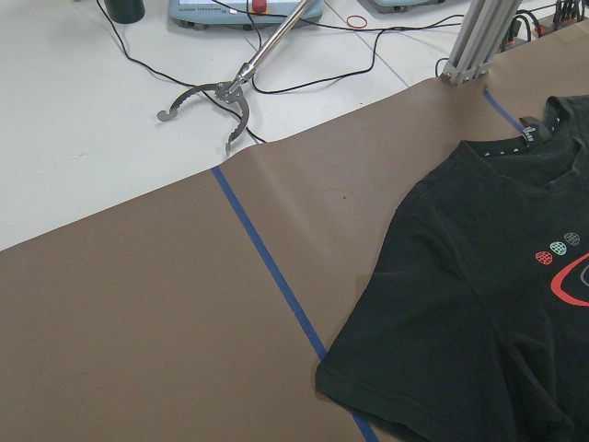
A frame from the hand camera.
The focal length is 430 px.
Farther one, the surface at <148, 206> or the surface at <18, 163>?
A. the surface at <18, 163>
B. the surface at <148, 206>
A
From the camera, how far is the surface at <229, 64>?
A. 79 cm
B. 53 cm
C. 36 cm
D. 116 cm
A
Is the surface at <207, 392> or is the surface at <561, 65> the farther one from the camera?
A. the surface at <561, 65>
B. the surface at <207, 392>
A
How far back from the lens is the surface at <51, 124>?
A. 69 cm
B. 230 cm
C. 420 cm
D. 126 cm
A
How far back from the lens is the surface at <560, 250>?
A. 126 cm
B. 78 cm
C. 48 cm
C
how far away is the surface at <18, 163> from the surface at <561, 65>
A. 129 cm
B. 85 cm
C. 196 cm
B
